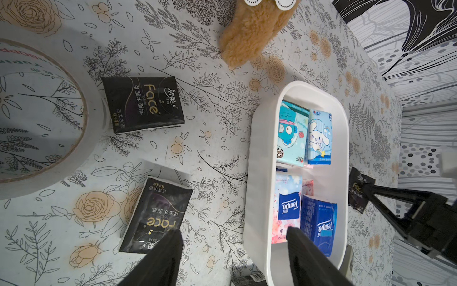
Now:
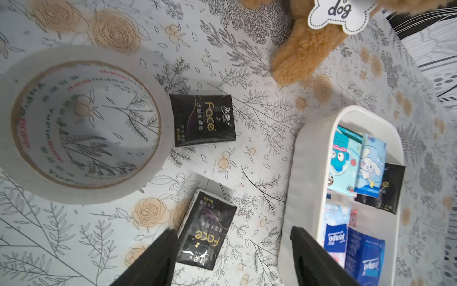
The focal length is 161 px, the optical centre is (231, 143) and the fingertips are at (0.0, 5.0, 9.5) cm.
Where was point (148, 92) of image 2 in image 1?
[67, 72]
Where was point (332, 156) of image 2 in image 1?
[280, 130]
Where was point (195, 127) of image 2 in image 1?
[134, 111]
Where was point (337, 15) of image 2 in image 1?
out of view
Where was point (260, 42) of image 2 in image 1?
[206, 23]
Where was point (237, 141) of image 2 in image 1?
[189, 125]
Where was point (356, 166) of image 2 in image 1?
[304, 138]
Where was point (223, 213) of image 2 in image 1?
[177, 197]
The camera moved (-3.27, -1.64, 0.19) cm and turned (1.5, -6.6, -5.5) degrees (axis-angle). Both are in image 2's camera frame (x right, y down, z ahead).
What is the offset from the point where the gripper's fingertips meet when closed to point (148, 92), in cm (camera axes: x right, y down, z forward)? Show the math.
In image 1: (67, 72)
Lens distortion: small
With the camera's turn undone = (67, 72) rotated by (-1.5, 6.6, 5.5) degrees = (109, 71)
Parallax in x = 109 - 148 = -39 px
Pixels from centre = 109 - 231 = -122 px
Depth = (focal length · move right - pixels from centre · move ahead) / parallax = (161 · (-3.27) - (-122) · 0.19) / (-39) = (-526.47 - (-23.18)) / (-39) = -503.29 / (-39) = 12.9 cm
Right of the camera ≈ -6.6 cm
Down from the camera ≈ -3.8 cm
From the fingertips = (right, down, depth) - fingertips = (-6.6, -3.8, 12.9) - (0.0, 5.0, 9.5) = (-6.6, -8.8, 3.4) cm
Is that point where the fingertips would close? no
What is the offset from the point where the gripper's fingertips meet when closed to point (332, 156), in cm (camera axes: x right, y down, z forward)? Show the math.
In image 1: (280, 130)
Lens distortion: small
With the camera's turn undone = (280, 130) rotated by (-1.5, 6.6, 5.5) degrees = (302, 140)
Parallax in x = 302 - 332 = -30 px
Pixels from centre = 302 - 231 = 71 px
Depth = (focal length · move right - pixels from centre · move ahead) / parallax = (161 · (-3.27) - 71 · 0.19) / (-30) = (-526.47 - 13.49) / (-30) = -539.96 / (-30) = 18.0 cm
Right of the camera ≈ 11.3 cm
Down from the camera ≈ 1.3 cm
From the fingertips = (right, down, depth) - fingertips = (11.3, 1.3, 18.0) - (0.0, 5.0, 9.5) = (11.3, -3.7, 8.5) cm
Is that point where the fingertips would close? no
